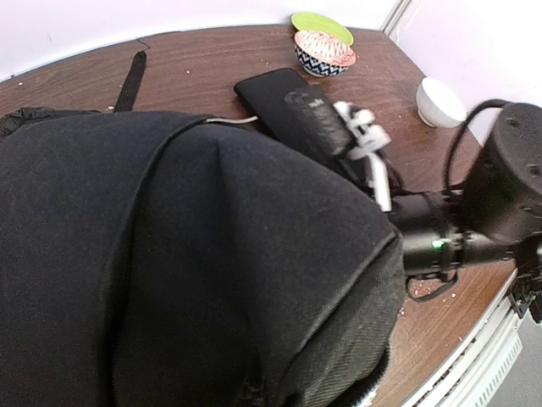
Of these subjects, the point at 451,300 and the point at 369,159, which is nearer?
the point at 369,159

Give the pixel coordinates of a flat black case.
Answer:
[292,105]

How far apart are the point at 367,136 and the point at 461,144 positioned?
538mm

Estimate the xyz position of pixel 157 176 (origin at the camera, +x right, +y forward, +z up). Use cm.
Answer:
(-4.6, 10.2, 1.4)

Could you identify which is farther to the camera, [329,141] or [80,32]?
[80,32]

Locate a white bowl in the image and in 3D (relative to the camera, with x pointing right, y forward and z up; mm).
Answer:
(440, 102), at (337, 496, 228)

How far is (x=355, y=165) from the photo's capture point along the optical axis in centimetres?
17.3

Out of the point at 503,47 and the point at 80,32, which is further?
the point at 503,47

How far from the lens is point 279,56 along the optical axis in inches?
19.21

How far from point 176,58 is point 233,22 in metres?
0.191

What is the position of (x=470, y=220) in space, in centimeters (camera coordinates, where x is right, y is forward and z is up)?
(11.7, 14.7, -0.5)

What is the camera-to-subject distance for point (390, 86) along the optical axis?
552mm

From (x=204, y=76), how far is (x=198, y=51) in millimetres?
76

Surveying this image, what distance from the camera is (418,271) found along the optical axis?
0.548 ft

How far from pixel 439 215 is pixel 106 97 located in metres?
0.437

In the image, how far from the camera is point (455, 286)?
37.5cm

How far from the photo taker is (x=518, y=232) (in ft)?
0.392

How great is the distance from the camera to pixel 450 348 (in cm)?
32.8

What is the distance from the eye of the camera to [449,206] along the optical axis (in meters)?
0.161
